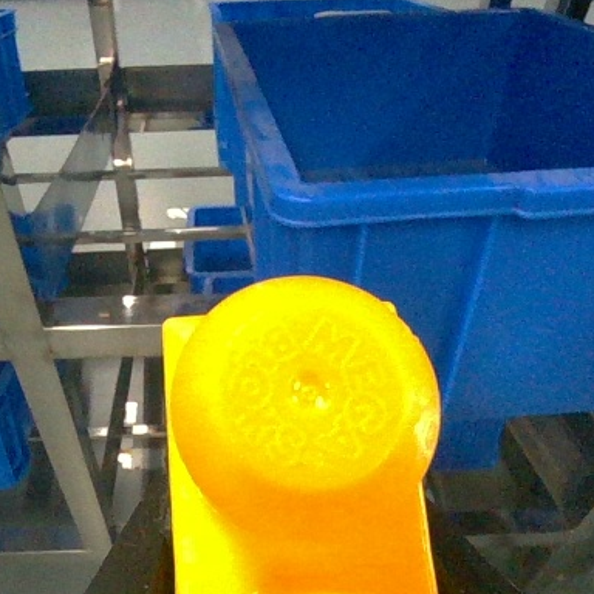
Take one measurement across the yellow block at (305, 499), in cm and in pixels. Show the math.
Actual span ≈ 3.0 cm
Endpoints: (170, 504), (425, 495)
Apparent span = √((425 - 170)² + (504 - 495)²) = 255 px
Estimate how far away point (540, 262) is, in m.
0.335
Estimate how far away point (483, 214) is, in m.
0.302
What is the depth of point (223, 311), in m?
0.068
